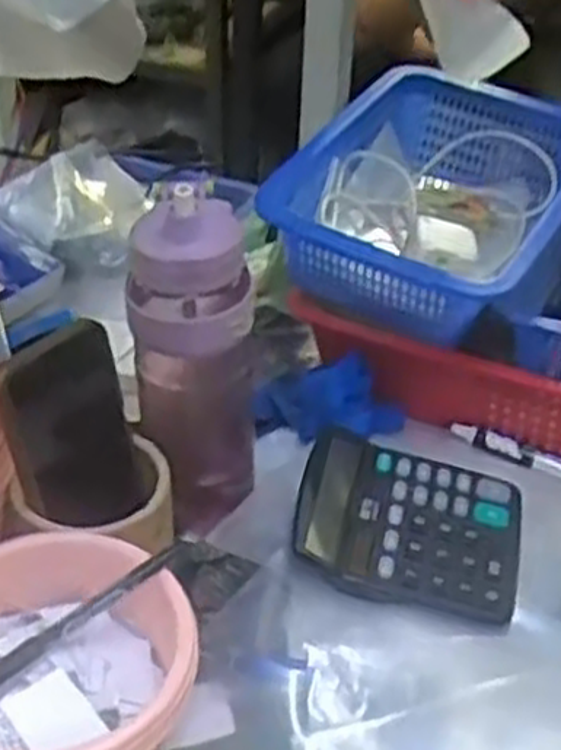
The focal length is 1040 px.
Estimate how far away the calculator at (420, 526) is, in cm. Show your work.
Edges: (297, 496), (519, 566)
True span: about 15.5 cm
Span in the image = sqrt((519 - 297)^2 + (566 - 496)^2) = 233 px
Depth = focal length * true span / span in the image = 1040 * 15.5 / 233 = 69.2 cm
